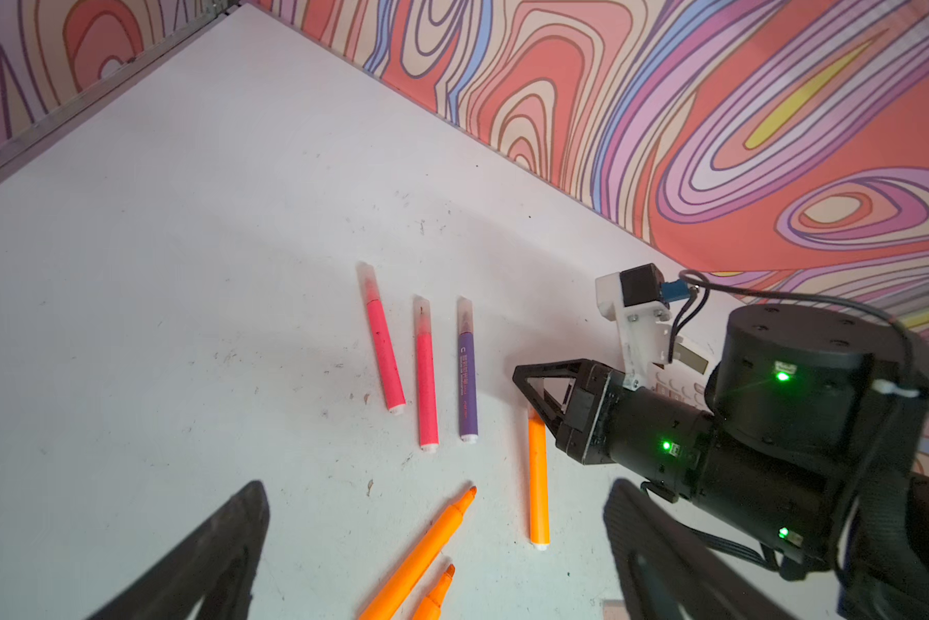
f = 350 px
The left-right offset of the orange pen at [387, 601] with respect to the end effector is 32mm left.
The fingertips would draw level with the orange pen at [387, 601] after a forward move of 62mm.
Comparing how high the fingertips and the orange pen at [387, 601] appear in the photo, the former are higher.
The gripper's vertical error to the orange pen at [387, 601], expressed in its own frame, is 181mm down.
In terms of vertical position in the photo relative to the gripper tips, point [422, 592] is further down.
